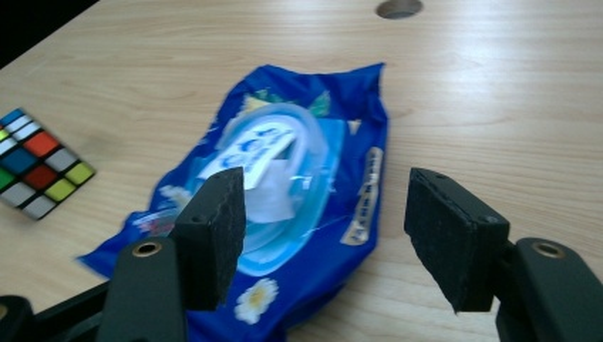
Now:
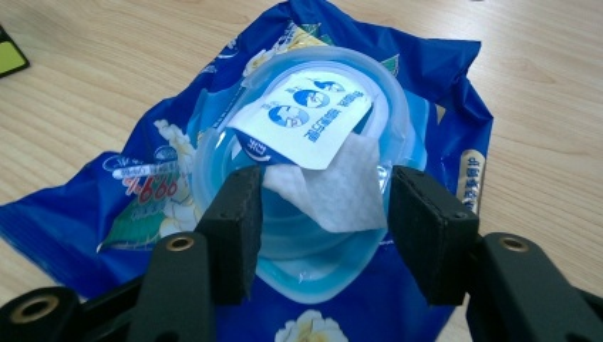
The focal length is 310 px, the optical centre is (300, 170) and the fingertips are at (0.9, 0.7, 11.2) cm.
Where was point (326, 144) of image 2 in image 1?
[256, 172]
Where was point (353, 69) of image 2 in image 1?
[285, 115]
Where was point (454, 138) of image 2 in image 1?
[366, 141]
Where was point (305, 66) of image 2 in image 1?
[253, 123]
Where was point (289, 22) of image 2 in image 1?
[244, 94]
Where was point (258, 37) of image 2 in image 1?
[229, 111]
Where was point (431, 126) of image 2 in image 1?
[347, 137]
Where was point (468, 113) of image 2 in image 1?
[374, 119]
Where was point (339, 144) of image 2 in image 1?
[263, 170]
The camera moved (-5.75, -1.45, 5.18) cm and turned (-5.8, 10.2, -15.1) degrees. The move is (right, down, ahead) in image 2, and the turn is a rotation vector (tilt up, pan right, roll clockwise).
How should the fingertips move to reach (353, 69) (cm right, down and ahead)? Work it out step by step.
Same point in image 1: (285, 115)
Lens distortion: small
Without the rotation = (285, 115) rotated by (5.8, -10.2, 15.1) degrees = (248, 71)
Parallax in x = 248 − 353 = -105 px
Pixels from centre = 248 − 300 = -52 px
Depth = (focal length × move right − pixels from centre × move ahead) / parallax = (310 × (-5.75) − (-52) × 5.18) / (-105) = (-1782.5 − (-269.36)) / (-105) = -1513.14 / (-105) = 14.4 cm
Right of the camera = (x − centre x) × depth / focal length = (353 − 300) × 14.4 / 310 = 2.5 cm
Down from the camera = (y − centre y) × depth / focal length = (69 − 170) × 14.4 / 310 = -4.7 cm
From the fingertips = (right, down, depth) − fingertips = (2.5, -4.7, 14.4) − (0.9, 0.7, 11.2) = (1.6, -5.4, 3.2) cm
Between the fingers? no
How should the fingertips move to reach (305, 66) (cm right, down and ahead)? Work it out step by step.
Same point in image 1: (253, 123)
Lens distortion: small
Without the rotation = (253, 123) rotated by (5.8, -10.2, 15.1) degrees = (213, 69)
Parallax in x = 213 − 305 = -92 px
Pixels from centre = 213 − 300 = -87 px
Depth = (focal length × move right − pixels from centre × move ahead) / parallax = (310 × (-5.75) − (-87) × 5.18) / (-92) = (-1782.5 − (-450.66)) / (-92) = -1331.84 / (-92) = 14.5 cm
Right of the camera = (x − centre x) × depth / focal length = (305 − 300) × 14.5 / 310 = 0.2 cm
Down from the camera = (y − centre y) × depth / focal length = (66 − 170) × 14.5 / 310 = -4.9 cm
From the fingertips = (right, down, depth) − fingertips = (0.2, -4.9, 14.5) − (0.9, 0.7, 11.2) = (-0.7, -5.6, 3.3) cm
Between the fingers? no
